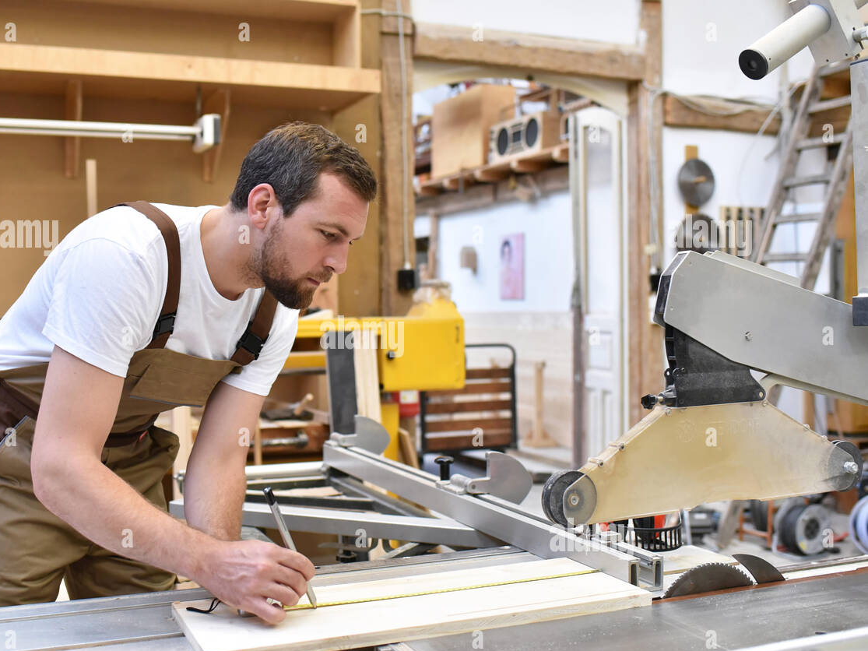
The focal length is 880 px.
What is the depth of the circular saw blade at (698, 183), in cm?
513.3
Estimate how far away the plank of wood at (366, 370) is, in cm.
353.1
